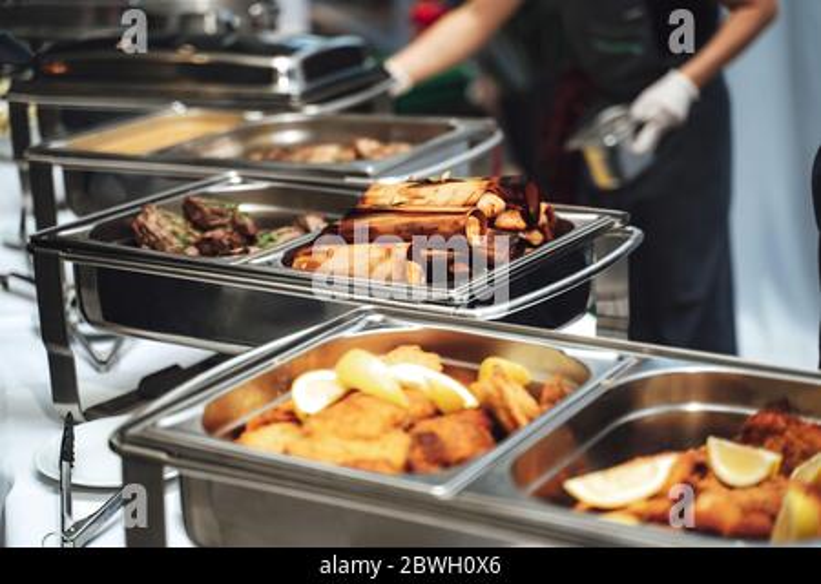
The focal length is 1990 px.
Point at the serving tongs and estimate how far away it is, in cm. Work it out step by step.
Position in the image: (66, 499)
Opposite edges: (66, 417), (88, 542)
Apparent size = √((88 − 66)² + (542 − 417)²) = 127 px
Physical size ≈ 10.2 cm
Depth = focal length × physical size / apparent size = 1990 × 10.2 / 127 = 159.8 cm
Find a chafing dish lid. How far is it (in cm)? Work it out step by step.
Position in the image: (212, 61)
Opposite edges: (37, 61), (373, 61)
Apparent size = 373 − 37 = 336 px
Physical size ≈ 46.3 cm
Depth = focal length × physical size / apparent size = 1990 × 46.3 / 336 = 274.2 cm
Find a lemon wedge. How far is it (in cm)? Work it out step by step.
Position in the image: (623, 482)
Opposite edges: (570, 493), (677, 458)
Apparent size = √((677 − 570)² + (493 − 458)²) = 113 px
Physical size ≈ 8.0 cm
Depth = focal length × physical size / apparent size = 1990 × 8.0 / 113 = 140.9 cm
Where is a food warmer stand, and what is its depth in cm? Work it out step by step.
Position in the image: (270, 283)
Opposite edges: (41, 289), (637, 245)
Apparent size = √((637 − 41)² + (289 − 245)²) = 598 px
Physical size ≈ 55.3 cm
Depth = focal length × physical size / apparent size = 1990 × 55.3 / 598 = 184.0 cm
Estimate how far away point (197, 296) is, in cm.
181.8
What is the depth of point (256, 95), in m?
2.675
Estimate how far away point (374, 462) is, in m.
1.391
